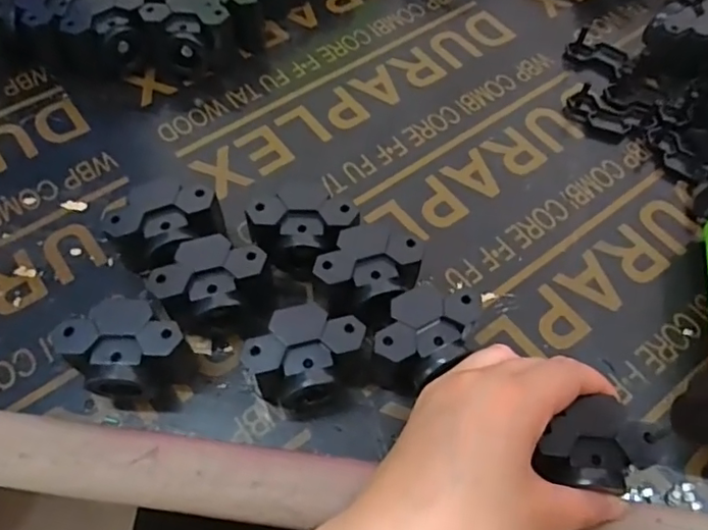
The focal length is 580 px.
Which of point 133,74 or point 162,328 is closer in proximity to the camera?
point 162,328

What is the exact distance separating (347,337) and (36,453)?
15.3cm

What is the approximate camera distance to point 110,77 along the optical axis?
0.405 m

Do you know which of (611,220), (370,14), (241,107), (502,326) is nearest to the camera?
(502,326)

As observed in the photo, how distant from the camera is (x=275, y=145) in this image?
1.248 ft

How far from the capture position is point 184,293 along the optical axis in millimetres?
283

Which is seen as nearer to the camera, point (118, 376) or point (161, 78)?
point (118, 376)

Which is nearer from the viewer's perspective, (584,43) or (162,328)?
(162,328)

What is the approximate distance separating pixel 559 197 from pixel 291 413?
0.212 m

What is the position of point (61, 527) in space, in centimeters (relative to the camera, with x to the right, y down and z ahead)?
(-45.9, 41.3, 91.6)

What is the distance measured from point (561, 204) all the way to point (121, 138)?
286 mm

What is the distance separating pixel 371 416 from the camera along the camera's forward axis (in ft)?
0.974

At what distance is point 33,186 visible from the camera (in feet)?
1.179

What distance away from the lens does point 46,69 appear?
0.407m

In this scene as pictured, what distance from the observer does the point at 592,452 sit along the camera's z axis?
252 millimetres

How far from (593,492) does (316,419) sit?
0.131m

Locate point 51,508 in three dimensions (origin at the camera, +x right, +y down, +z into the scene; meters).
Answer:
(-0.481, 0.387, 0.927)

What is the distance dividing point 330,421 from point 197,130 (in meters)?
0.212

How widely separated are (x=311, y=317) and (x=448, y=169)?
0.508ft

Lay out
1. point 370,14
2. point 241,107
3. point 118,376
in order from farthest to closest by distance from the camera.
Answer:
point 370,14 → point 241,107 → point 118,376

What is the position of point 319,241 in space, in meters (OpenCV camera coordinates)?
(-0.018, -0.013, 0.305)

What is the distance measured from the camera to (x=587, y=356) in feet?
1.035

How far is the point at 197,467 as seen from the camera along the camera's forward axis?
0.889 feet
